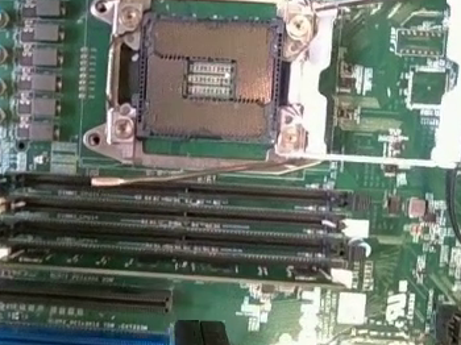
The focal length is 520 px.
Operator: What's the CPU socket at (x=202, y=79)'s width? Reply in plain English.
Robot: A grasp on the CPU socket at (x=202, y=79) requires a jaw opening of about 58 mm.
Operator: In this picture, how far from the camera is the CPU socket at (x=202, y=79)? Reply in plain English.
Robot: Measured from the camera, the CPU socket at (x=202, y=79) is 218 mm away.
